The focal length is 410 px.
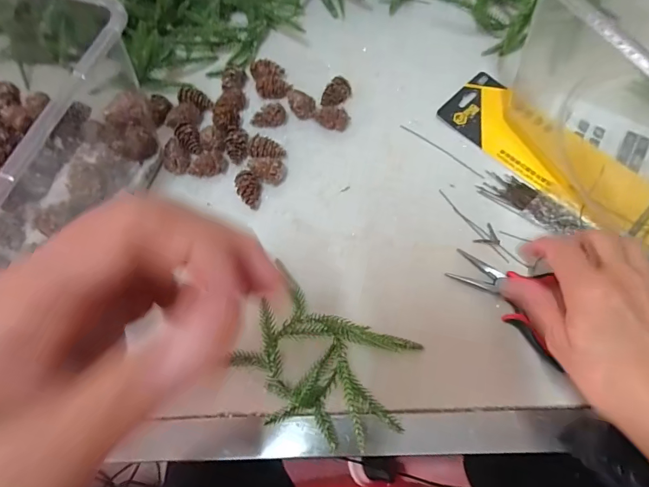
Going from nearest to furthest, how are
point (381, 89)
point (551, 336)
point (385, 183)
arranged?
point (551, 336) → point (385, 183) → point (381, 89)

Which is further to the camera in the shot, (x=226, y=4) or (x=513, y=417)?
(x=226, y=4)

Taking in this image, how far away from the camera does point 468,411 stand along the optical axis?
302 mm

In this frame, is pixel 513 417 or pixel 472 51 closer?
pixel 513 417

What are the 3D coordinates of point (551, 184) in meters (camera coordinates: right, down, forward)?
(0.209, -0.055, 0.373)

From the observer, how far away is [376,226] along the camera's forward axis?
369 millimetres

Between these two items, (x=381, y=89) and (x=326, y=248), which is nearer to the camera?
(x=326, y=248)

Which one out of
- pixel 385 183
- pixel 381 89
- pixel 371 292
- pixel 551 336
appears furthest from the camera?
pixel 381 89

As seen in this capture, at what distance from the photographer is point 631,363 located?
23.0cm

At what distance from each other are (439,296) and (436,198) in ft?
0.311

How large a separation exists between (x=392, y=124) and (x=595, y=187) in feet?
0.643

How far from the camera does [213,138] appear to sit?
1.250ft

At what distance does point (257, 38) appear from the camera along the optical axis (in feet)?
1.481

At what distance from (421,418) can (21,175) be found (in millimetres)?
305

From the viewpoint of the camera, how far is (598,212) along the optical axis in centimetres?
36.0

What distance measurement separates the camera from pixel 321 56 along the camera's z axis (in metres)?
0.453

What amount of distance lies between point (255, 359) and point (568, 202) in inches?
11.99

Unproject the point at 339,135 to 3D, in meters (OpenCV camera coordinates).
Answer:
(0.015, -0.109, 0.410)

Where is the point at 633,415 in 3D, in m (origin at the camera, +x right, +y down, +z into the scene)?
(0.172, 0.096, 0.226)

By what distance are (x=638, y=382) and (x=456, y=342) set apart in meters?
0.118

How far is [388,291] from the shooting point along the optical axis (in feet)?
1.121

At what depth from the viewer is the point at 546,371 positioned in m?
0.305

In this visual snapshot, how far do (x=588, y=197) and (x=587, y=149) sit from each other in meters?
0.053
